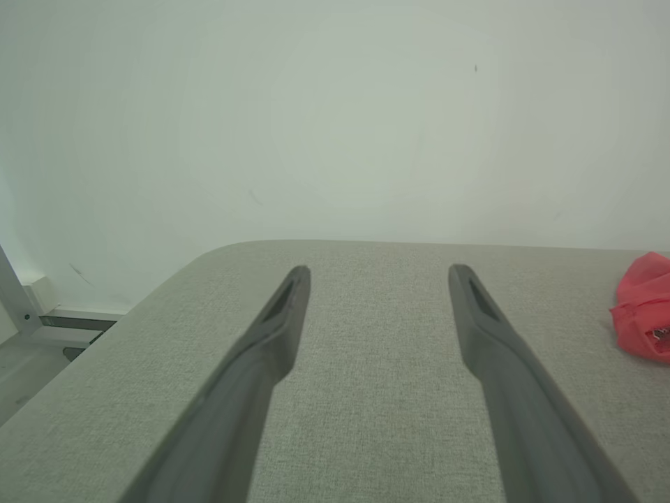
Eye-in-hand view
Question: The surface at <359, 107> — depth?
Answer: 59.5 centimeters

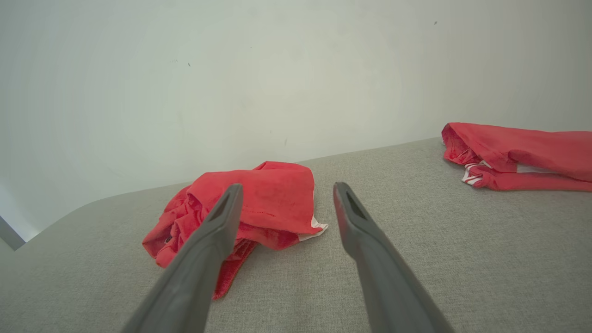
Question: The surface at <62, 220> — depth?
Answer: 50.4 centimeters

